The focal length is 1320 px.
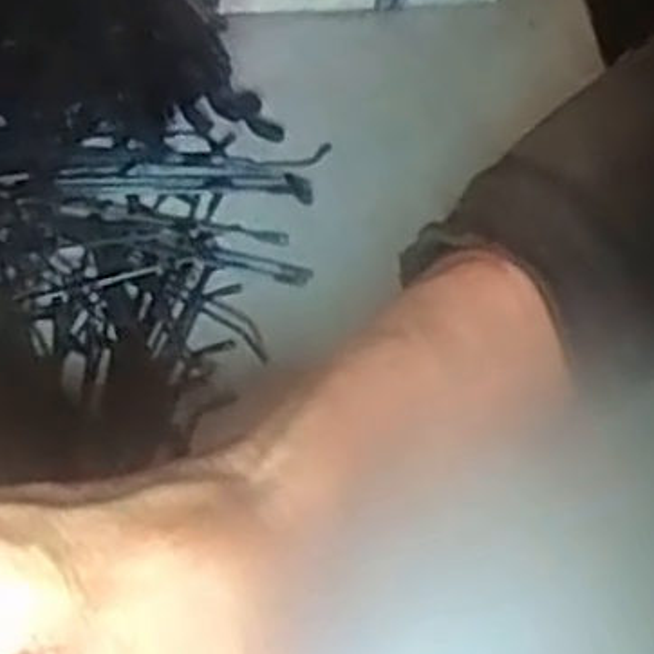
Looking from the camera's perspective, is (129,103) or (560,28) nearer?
(129,103)

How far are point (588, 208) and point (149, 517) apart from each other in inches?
5.21

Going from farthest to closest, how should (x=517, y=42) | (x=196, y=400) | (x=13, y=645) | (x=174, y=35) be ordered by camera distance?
(x=517, y=42), (x=174, y=35), (x=196, y=400), (x=13, y=645)

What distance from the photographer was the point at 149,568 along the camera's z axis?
22.6 centimetres

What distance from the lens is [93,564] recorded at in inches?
8.94

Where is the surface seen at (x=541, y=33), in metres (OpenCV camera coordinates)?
(0.074, -0.102, 0.455)

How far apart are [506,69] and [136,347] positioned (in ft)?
0.537

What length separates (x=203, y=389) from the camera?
358mm

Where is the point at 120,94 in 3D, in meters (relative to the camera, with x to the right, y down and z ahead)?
(-0.065, -0.073, 0.408)

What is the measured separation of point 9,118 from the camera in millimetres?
400

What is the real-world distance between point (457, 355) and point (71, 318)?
133 millimetres

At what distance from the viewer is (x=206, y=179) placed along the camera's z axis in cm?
40.7

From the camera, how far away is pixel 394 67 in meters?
0.445

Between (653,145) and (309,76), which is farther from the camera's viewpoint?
(309,76)

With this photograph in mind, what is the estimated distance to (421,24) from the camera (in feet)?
1.518

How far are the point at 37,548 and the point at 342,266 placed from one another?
17.5cm

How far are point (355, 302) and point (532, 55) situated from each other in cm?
12.5

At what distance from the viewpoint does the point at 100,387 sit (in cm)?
35.6

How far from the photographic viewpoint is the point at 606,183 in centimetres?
31.5

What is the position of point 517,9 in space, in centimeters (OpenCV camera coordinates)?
(6.8, -11.3, 46.8)

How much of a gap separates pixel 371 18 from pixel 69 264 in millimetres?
149

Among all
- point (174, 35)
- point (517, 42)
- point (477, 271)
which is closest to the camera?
point (477, 271)

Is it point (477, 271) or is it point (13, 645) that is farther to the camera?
point (477, 271)
